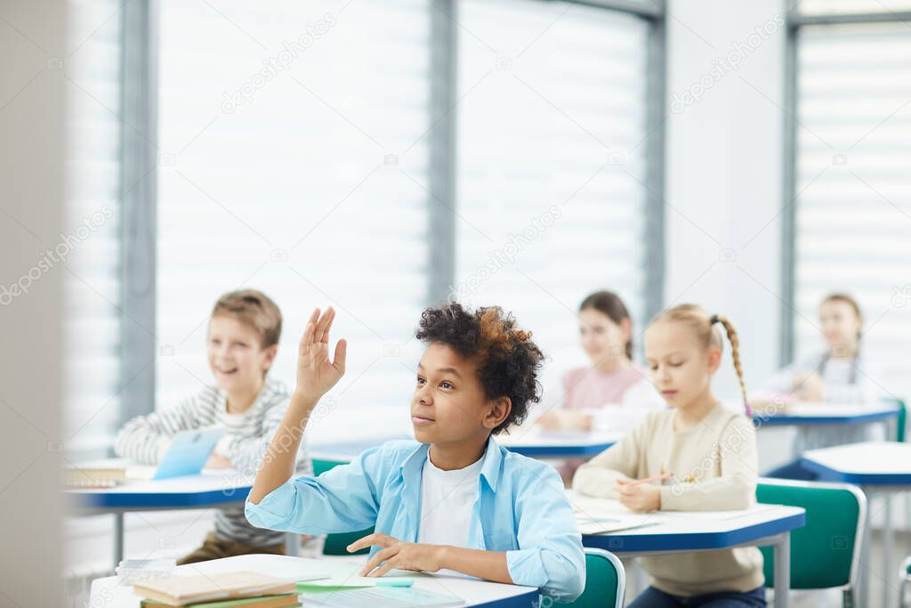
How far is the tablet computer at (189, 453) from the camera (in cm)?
557.8
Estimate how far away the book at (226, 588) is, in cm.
276.8
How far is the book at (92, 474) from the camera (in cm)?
530.1
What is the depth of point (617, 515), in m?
4.54
